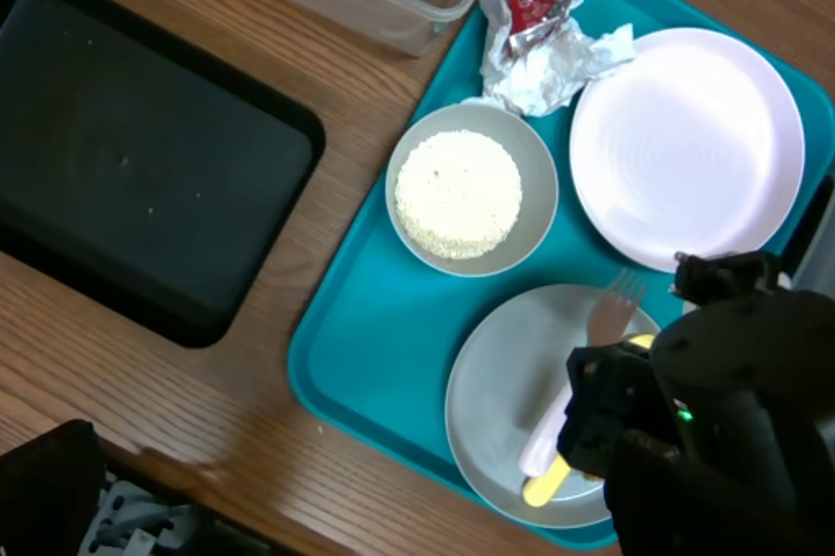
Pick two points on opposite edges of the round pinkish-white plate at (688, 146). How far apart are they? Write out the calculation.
Real span ≈ 18.3 cm
Edges: (572, 177), (797, 115)
Span in the image = √((797 - 572)² + (177 - 115)²) = 233 px
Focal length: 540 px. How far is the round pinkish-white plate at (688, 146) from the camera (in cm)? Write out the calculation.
Depth = focal length · real span / span in the image = 540 · 18.3 / 233 = 42.4 cm
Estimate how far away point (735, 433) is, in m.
0.16
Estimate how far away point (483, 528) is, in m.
0.42
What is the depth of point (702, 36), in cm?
40.1
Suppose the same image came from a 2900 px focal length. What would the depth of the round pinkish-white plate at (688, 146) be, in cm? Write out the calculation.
Depth = focal length · real span / span in the image = 2900 · 18.3 / 233 = 227.8 cm
